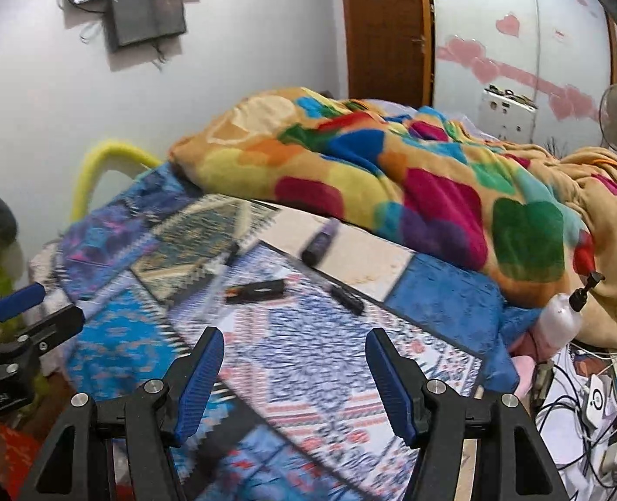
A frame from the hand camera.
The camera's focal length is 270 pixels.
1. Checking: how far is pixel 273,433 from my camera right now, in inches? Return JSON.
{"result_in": 7.5}
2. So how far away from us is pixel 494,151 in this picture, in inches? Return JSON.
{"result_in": 26.6}
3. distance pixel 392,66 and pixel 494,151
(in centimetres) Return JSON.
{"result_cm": 201.5}
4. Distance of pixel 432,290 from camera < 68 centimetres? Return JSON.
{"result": true}
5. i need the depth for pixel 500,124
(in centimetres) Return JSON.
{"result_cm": 116.6}
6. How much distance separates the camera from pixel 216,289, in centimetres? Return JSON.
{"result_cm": 31.9}
